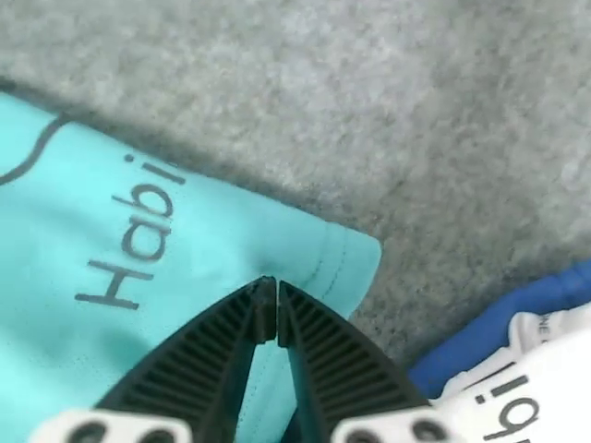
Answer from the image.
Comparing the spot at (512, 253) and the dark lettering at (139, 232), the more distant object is the spot at (512, 253).
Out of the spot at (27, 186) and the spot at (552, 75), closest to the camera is the spot at (27, 186).
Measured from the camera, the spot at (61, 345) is 5.0 inches away.
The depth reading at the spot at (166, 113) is 5.2 inches.
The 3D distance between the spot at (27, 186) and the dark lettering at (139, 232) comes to 1.3 inches.
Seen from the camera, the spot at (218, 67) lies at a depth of 5.2 inches.
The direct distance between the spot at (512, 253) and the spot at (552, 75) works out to 2.7 inches.
